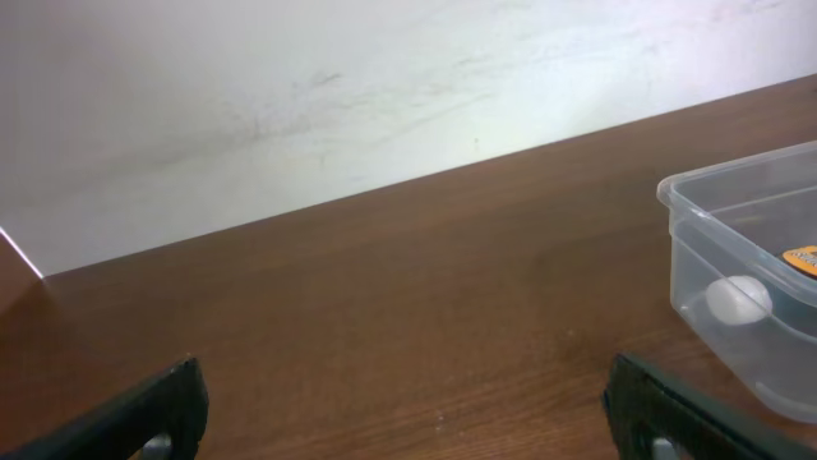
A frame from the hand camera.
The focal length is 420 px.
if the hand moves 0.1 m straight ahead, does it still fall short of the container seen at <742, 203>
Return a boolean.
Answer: true
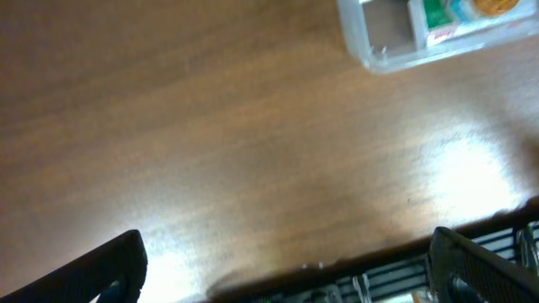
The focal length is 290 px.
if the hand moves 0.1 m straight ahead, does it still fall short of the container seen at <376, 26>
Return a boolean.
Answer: true
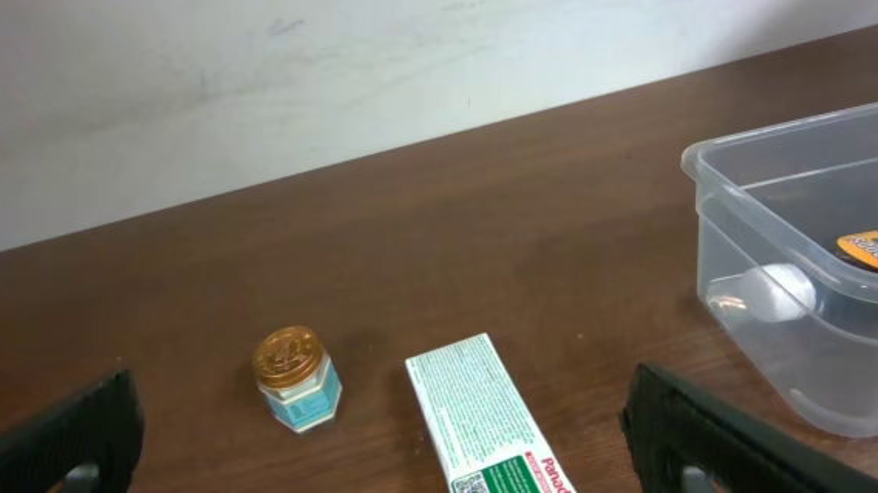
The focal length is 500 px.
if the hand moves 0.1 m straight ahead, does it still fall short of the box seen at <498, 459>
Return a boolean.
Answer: false
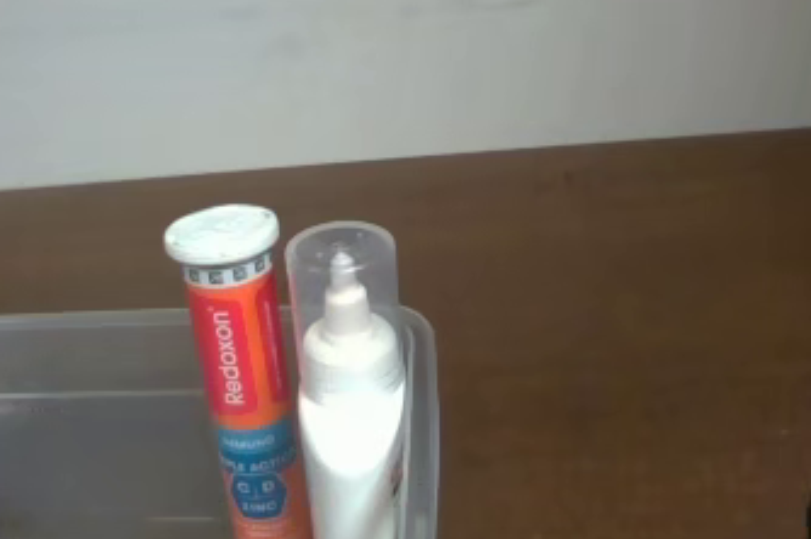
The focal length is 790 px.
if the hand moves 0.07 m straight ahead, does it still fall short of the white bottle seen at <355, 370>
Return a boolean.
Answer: true
